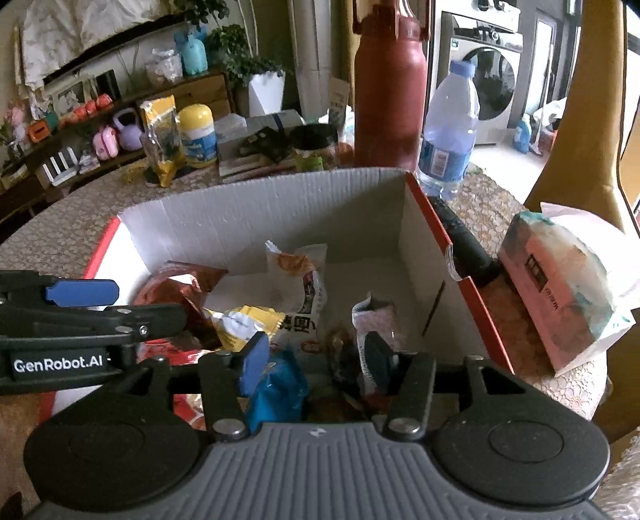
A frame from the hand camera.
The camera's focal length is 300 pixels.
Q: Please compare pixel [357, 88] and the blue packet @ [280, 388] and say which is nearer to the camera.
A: blue packet @ [280, 388]
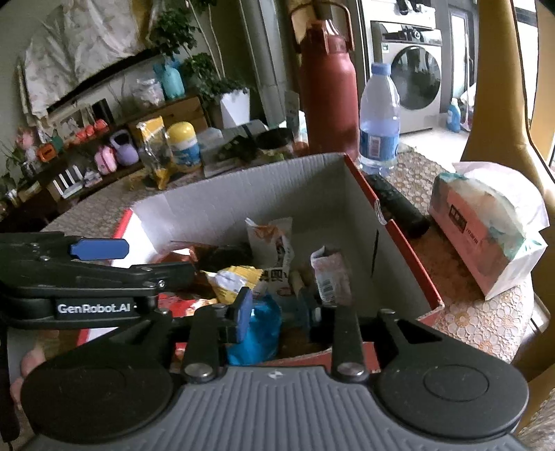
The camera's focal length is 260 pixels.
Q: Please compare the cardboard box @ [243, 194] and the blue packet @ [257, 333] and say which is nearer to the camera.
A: blue packet
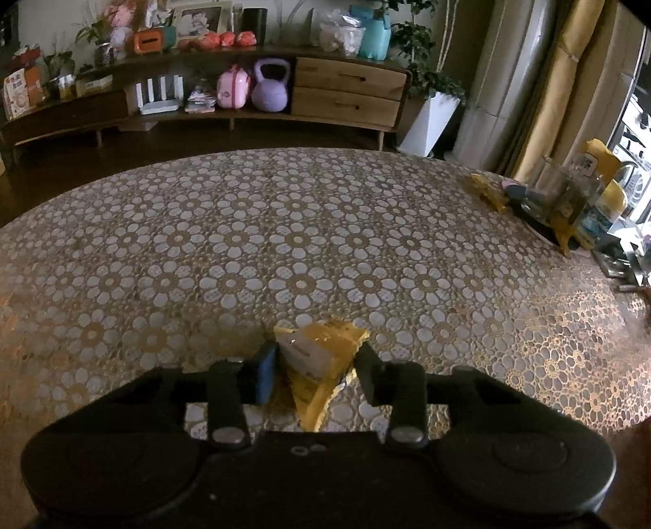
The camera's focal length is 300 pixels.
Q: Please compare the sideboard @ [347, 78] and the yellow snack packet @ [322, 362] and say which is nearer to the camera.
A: yellow snack packet
